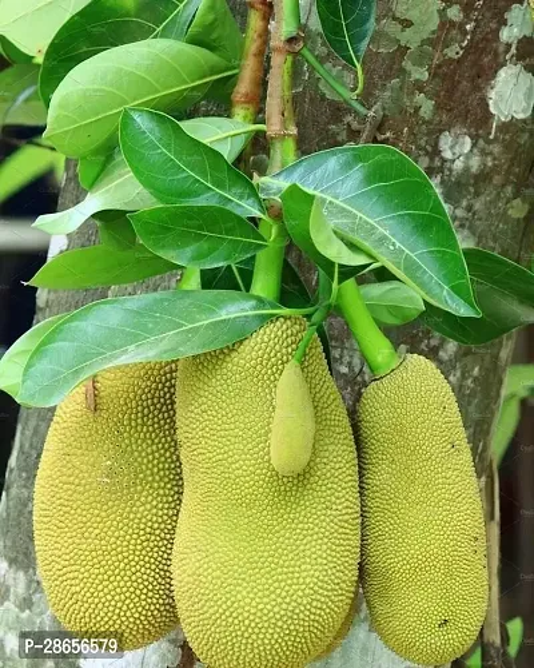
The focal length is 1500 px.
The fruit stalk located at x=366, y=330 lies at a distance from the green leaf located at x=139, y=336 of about nineteen centimetres.
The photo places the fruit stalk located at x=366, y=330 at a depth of one hundred twelve centimetres.
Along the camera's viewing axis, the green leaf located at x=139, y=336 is one hundred three centimetres out.
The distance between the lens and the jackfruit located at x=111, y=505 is one hundred ten centimetres.
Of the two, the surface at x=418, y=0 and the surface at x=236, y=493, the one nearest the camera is the surface at x=236, y=493.
